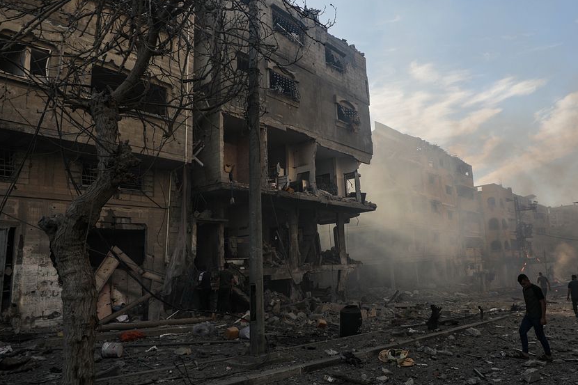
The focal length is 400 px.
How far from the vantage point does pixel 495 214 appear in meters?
48.7

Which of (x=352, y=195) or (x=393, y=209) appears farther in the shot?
(x=393, y=209)

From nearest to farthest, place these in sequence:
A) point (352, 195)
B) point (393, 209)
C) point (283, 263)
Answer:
point (283, 263)
point (352, 195)
point (393, 209)

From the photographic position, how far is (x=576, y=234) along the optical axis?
216 ft

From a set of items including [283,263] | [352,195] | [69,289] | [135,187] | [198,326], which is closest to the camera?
[69,289]

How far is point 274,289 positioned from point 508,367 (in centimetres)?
1356

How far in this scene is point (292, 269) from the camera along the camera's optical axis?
17.6 m

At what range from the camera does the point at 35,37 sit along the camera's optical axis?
5.37 meters

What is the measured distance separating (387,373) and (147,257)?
9.97 meters

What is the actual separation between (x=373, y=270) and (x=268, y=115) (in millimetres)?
21572

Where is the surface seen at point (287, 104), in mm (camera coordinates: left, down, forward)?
(-60, -3993, 18251)

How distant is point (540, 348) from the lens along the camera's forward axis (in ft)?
25.9

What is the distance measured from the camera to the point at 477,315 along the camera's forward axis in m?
13.7

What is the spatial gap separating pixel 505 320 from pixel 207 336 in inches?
372

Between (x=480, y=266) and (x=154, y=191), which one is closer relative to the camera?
(x=154, y=191)

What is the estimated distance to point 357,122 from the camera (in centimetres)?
2162

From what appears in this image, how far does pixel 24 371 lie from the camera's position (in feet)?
24.4

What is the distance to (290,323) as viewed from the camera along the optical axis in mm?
12804

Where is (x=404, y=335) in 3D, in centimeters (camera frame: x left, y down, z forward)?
(-288, 355, 950)

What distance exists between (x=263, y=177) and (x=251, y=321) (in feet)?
31.8

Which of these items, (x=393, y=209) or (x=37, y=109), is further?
(x=393, y=209)

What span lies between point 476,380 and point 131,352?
257 inches

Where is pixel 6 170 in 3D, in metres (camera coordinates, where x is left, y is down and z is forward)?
(7.63, -0.60, 12.05)
